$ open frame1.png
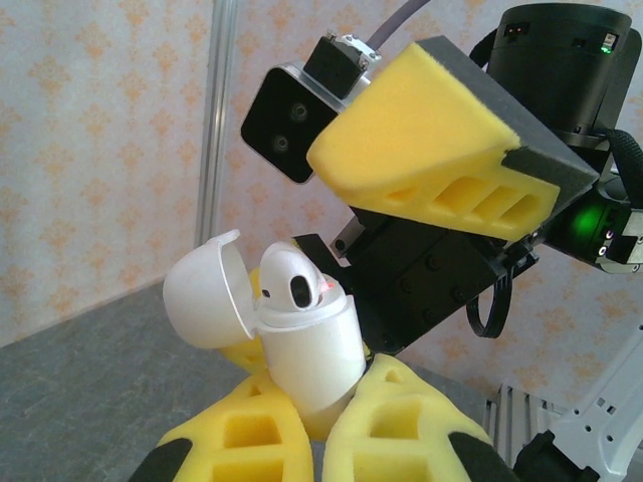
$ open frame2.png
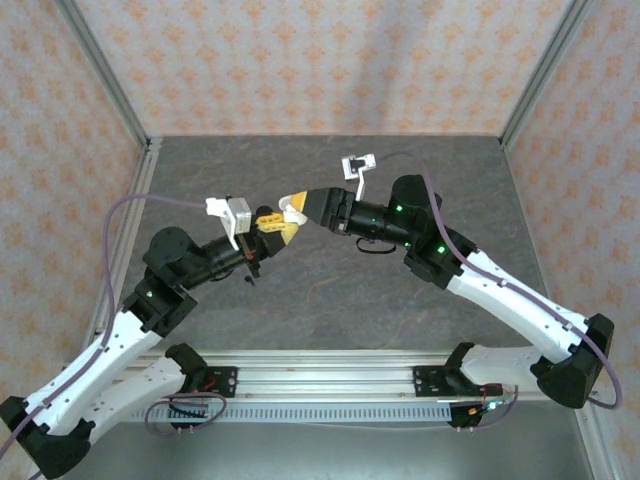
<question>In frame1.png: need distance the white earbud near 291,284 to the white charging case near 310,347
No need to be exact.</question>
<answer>1 cm</answer>
